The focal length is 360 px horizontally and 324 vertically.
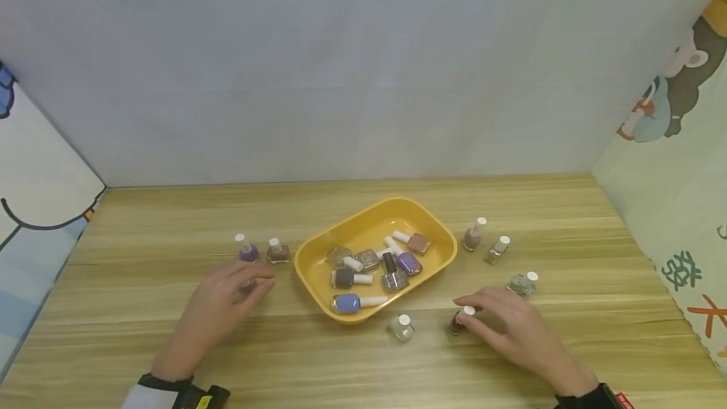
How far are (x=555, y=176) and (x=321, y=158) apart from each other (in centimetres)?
48.5

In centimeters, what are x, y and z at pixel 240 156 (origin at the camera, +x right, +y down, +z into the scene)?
(-23.0, -10.0, 66.5)

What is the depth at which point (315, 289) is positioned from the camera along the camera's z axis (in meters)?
0.585

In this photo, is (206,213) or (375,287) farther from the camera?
(206,213)

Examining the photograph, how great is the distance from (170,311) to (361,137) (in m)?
0.446

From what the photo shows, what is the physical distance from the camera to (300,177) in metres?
0.726

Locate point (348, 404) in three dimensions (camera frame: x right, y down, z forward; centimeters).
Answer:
(-2.0, 29.6, 49.4)

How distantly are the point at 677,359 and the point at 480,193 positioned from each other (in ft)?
1.275

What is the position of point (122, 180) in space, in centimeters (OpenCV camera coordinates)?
(-47.9, -5.4, 69.8)

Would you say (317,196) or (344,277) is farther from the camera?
(317,196)

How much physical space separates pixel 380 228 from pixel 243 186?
0.300 m

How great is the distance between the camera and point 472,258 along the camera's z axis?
63.4cm

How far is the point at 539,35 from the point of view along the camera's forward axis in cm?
53.3

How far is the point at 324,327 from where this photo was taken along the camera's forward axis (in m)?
0.558

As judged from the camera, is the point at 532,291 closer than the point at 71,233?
Yes

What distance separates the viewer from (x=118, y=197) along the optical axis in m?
0.702

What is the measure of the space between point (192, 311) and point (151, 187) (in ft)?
1.344

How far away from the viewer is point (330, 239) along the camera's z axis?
627mm

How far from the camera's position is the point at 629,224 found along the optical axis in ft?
2.186

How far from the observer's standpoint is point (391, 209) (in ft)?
2.103

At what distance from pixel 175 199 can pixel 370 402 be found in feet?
1.706
